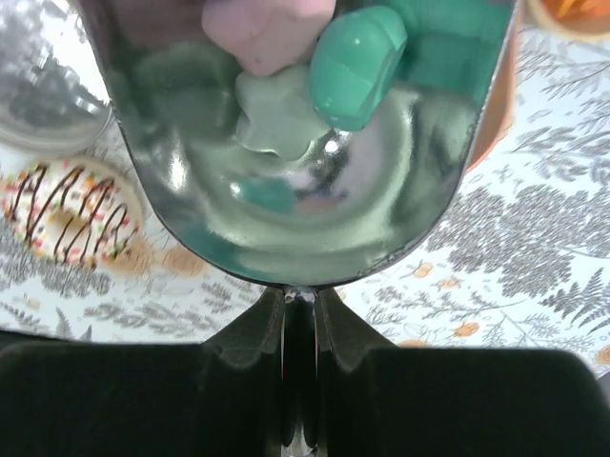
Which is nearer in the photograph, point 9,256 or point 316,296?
point 316,296

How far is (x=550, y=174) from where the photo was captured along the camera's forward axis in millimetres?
240

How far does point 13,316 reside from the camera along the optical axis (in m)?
0.288

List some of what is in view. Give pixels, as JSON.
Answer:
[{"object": "green candy", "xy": [357, 67]}, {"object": "metal scoop", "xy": [305, 205]}]

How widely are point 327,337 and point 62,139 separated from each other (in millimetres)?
201

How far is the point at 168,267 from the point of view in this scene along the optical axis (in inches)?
10.53

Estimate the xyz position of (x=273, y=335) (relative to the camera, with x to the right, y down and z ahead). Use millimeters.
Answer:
(-7, 23, 84)

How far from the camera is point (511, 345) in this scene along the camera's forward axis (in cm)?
35.2

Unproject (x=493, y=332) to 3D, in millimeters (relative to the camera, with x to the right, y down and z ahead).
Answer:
(171, 91, 338)

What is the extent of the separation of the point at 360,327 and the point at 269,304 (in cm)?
2.9

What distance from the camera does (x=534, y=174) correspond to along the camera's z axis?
9.43 inches

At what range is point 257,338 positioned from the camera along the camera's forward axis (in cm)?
8.2

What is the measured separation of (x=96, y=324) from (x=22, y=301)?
5.4 centimetres

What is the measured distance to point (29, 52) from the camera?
0.178 meters

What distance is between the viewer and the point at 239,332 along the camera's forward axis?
8.7 centimetres

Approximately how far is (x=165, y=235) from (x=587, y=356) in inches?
16.33

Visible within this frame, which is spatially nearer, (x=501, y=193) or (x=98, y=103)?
(x=98, y=103)

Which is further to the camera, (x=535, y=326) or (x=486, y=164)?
(x=535, y=326)
